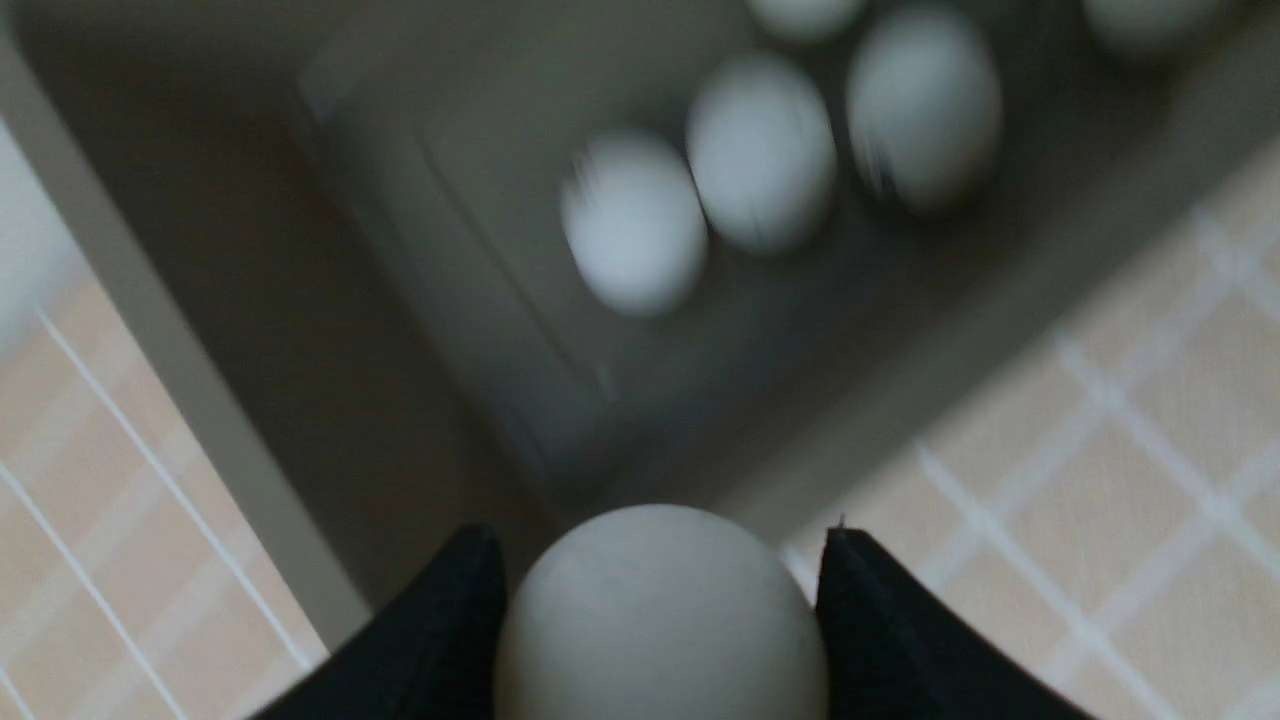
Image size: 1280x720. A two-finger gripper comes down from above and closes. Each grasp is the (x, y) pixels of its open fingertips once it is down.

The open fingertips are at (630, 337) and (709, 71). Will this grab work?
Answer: Yes

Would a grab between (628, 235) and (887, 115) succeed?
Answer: No

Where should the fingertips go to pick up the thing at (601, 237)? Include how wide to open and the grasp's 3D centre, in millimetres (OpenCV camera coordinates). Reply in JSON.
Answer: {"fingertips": [[668, 106], [741, 299]], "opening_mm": 60, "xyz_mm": [17, -48, 258]}

